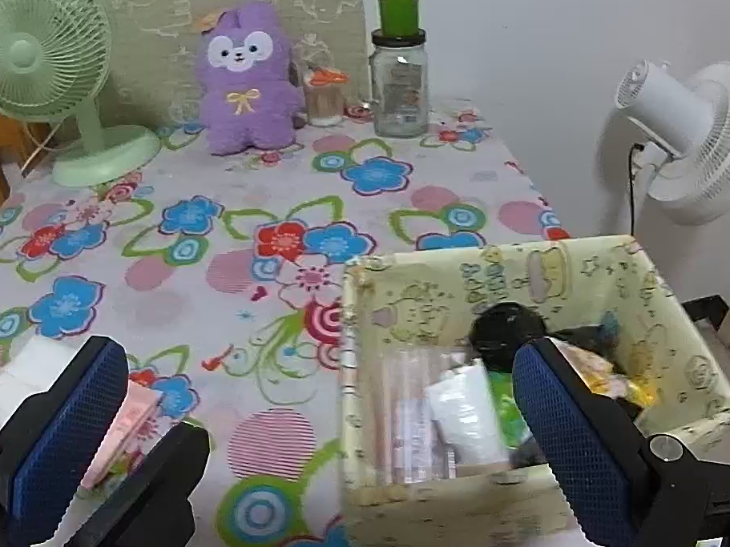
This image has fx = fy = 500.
1. A tray lid slides in from the camera's right side. Which is hidden last: the green cap at pixel (399,14) or the white floor fan at pixel (699,137)?
The green cap.
2. If a fog effect that thickens with distance were added to this image, which of the purple plush rabbit toy or the white folded tissue pack would stay more clearly visible?
The white folded tissue pack.
3. If this photo were rotated a quarter turn clockwise, would the purple plush rabbit toy end up below or above the pale green desk fan at pixel (42,57)?
Below.
4. From the point of view of a person staring straight into this camera, is the white floor fan at pixel (699,137) toward their right or left?
Left.
5. If a point cloud filter discards everything nearer than a cutoff distance, which of the white folded tissue pack or the white floor fan at pixel (699,137) could survive while the other is cut?
The white floor fan.
6. If this photo were cut into a left photo and a right photo, which one, left or right, would the pale green desk fan at pixel (42,57) mostly be missing from?
Right.
